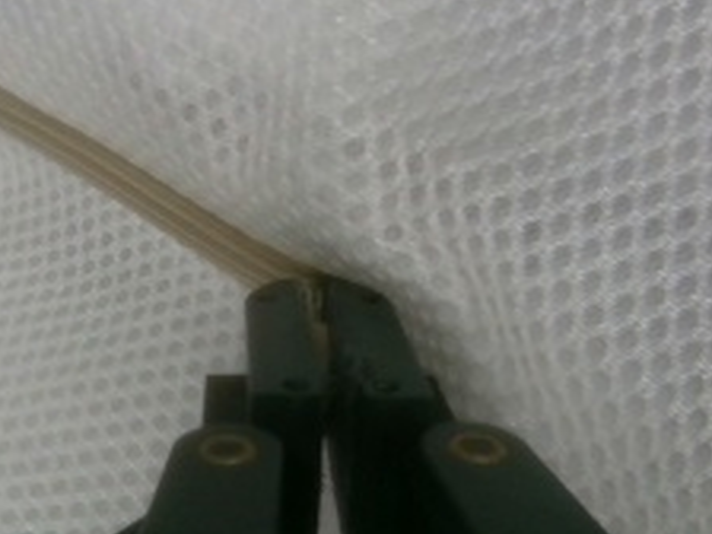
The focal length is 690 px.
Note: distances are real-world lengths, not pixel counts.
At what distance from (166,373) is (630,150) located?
2.88 inches

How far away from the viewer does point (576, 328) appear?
0.10 meters

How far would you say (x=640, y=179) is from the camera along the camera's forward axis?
0.315ft

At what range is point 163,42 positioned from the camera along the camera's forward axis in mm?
111

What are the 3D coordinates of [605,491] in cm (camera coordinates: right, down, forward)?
(3.4, 3.1, 10.0)

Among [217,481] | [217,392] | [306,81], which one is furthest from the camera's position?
[306,81]

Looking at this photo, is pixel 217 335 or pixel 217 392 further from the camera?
pixel 217 335

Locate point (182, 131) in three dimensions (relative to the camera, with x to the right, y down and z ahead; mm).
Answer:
(-30, -23, 117)

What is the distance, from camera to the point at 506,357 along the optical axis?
0.10m

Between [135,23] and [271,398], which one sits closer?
[271,398]

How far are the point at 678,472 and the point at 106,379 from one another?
0.08m

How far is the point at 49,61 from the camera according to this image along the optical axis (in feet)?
0.39

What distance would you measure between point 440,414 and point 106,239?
0.232ft

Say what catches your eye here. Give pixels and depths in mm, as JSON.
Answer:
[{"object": "zipper", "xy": [313, 297], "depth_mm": 96}]

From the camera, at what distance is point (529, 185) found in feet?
0.32

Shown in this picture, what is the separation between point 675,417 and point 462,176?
4.2 centimetres

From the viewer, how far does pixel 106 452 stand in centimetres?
10.3

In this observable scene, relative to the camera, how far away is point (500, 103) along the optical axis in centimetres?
9.3
